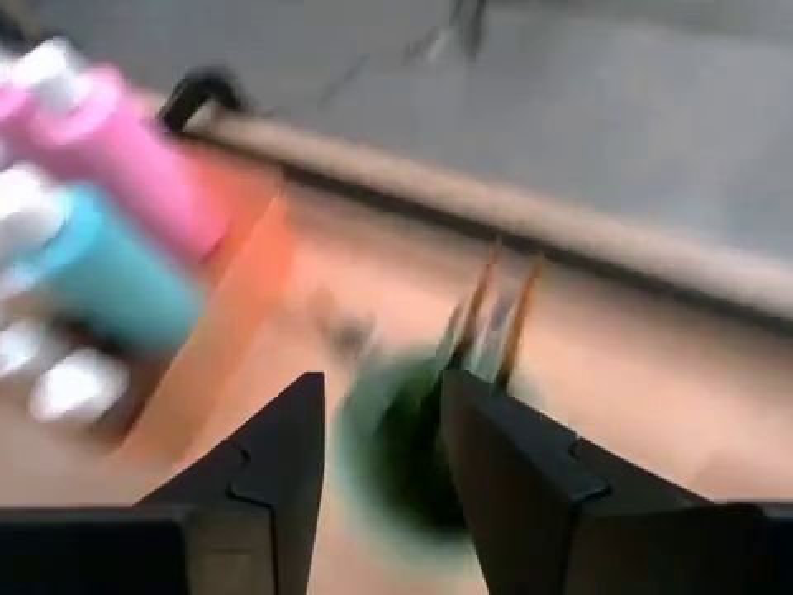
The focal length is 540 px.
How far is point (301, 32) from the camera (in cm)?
174.4
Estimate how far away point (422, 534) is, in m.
0.208
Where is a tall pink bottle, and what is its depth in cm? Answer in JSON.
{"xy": [90, 129], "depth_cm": 27.0}
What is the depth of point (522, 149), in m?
1.372
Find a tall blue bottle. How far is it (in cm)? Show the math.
Location: (111, 281)
Edge pixels: (52, 297), (126, 220)
Size in pixels = √((126 − 52)² + (297 − 220)²) = 107 px
Real size ≈ 5.2 cm
Depth = focal length × real size ÷ size in pixels = 540 × 5.2 ÷ 107 = 26.2 cm
